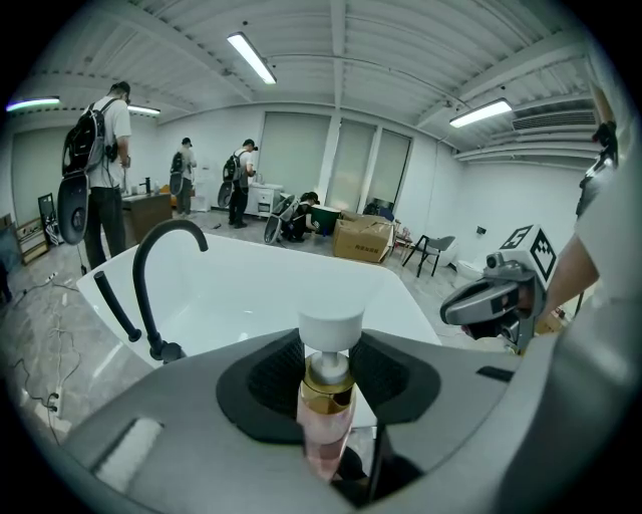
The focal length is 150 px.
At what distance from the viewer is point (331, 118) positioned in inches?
103.42

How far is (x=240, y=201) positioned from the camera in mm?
2530

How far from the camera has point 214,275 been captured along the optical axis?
2.841 ft

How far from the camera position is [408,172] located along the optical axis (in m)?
2.872

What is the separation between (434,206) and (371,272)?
3.508 meters

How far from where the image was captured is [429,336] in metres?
0.429

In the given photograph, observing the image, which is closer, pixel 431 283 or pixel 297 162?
pixel 431 283

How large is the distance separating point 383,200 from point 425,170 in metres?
1.231

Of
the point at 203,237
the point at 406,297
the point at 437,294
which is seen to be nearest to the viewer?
the point at 203,237

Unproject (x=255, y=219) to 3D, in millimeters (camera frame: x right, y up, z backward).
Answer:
(-1550, 845, -3301)

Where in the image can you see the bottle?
(327,427)

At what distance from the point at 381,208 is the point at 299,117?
2.803m

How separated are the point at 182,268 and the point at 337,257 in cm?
189.1

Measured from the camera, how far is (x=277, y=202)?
10.161 ft

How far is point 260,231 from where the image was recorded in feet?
8.863

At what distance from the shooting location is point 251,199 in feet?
9.779

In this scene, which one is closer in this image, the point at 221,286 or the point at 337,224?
the point at 221,286

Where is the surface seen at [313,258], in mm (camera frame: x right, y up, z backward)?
(-48, -16, -839)
